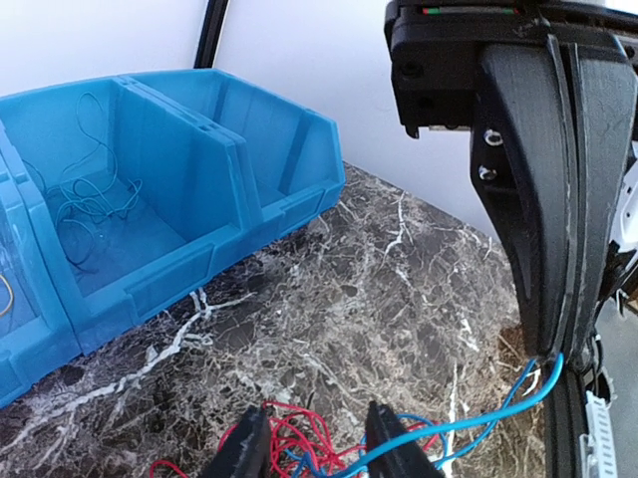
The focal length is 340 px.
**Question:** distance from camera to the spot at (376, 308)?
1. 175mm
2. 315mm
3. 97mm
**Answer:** 2.

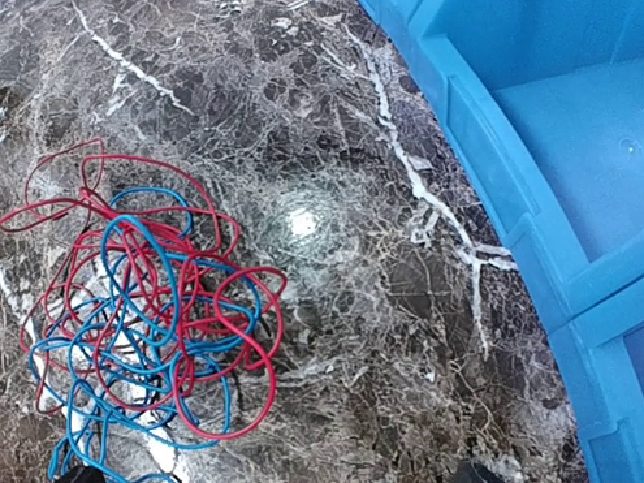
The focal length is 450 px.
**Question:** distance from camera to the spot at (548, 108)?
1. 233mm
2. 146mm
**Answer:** 1.

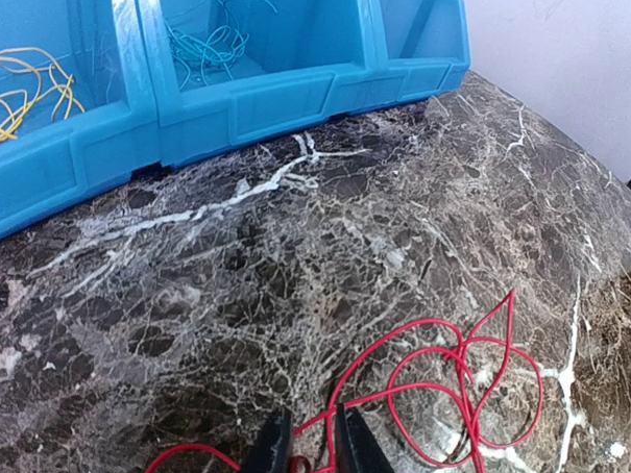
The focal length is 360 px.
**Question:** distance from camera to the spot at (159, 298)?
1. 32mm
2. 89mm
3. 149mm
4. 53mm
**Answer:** 3.

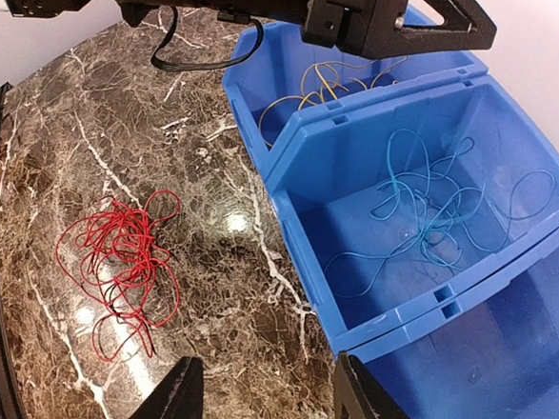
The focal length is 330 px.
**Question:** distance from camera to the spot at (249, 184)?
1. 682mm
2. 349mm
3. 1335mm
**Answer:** 2.

